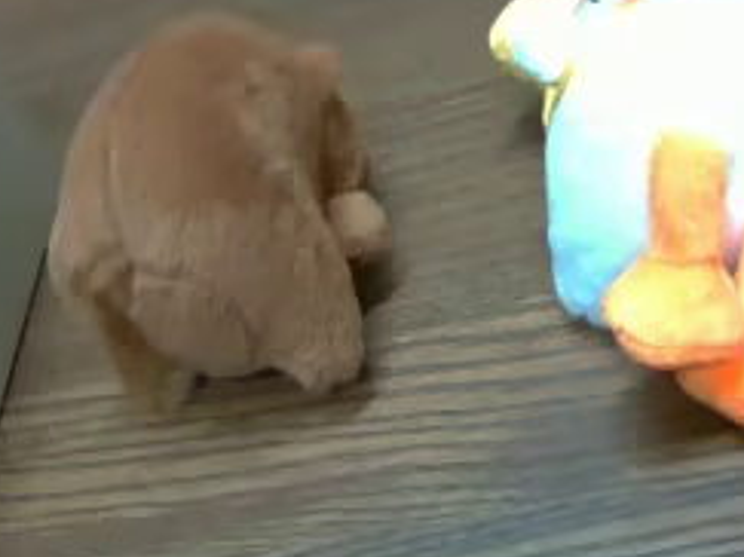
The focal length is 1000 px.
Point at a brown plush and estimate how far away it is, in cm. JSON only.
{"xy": [215, 224], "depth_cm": 25.6}
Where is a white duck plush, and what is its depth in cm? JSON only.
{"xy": [687, 148], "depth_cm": 21.8}
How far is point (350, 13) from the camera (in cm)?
42.4
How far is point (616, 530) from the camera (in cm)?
23.8
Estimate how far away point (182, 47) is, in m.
0.275
